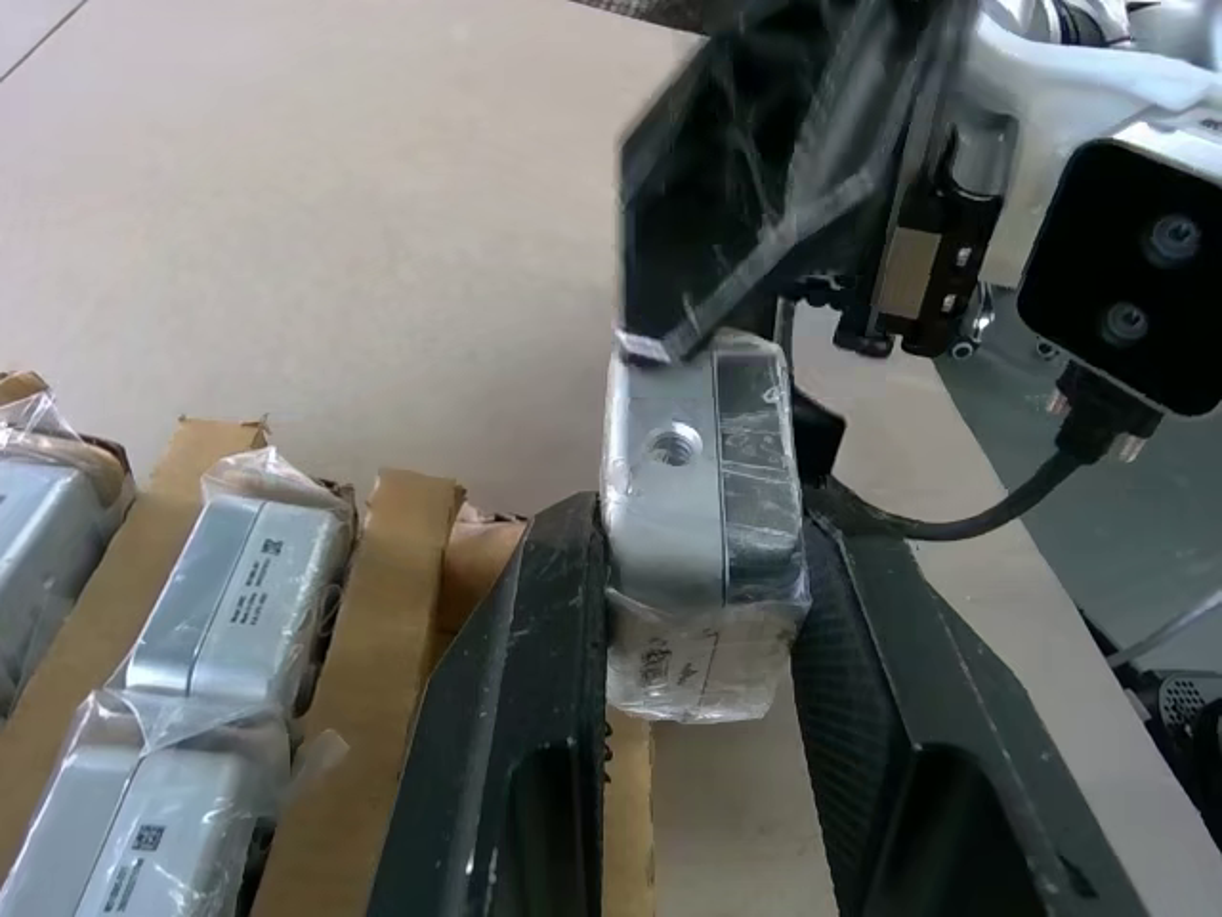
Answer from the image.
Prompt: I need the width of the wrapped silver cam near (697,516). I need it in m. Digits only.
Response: 0.021

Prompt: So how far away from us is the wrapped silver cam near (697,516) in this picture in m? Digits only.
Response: 0.081

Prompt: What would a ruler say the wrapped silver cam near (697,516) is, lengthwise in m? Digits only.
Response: 0.048

